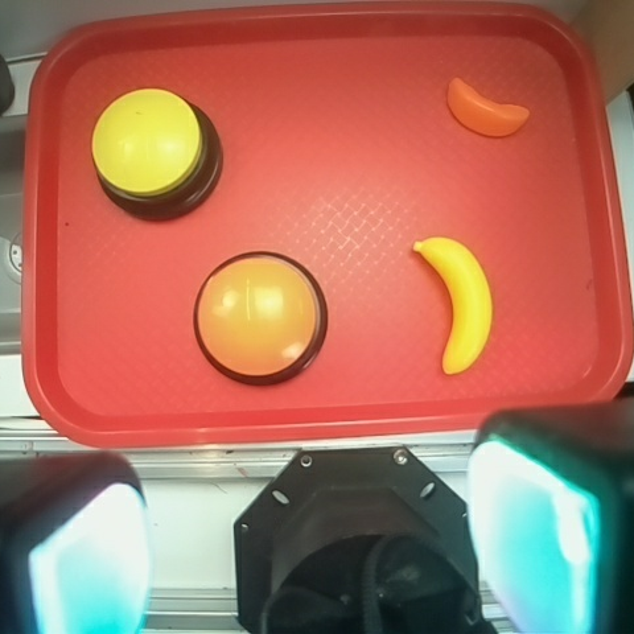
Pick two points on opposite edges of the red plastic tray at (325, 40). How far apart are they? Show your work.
Physical size: about 43.1 cm
Opposite edges: (24, 237), (618, 206)
Apparent size = sqrt((618 - 24)^2 + (237 - 206)^2) = 595 px
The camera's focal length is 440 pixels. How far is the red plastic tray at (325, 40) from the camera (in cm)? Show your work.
Depth = focal length * physical size / apparent size = 440 * 43.1 / 595 = 31.9 cm
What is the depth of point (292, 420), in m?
0.304
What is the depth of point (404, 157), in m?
0.319
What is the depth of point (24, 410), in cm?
31.8
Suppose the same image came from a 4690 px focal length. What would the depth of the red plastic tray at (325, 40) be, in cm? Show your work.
Depth = focal length * physical size / apparent size = 4690 * 43.1 / 595 = 339.7 cm
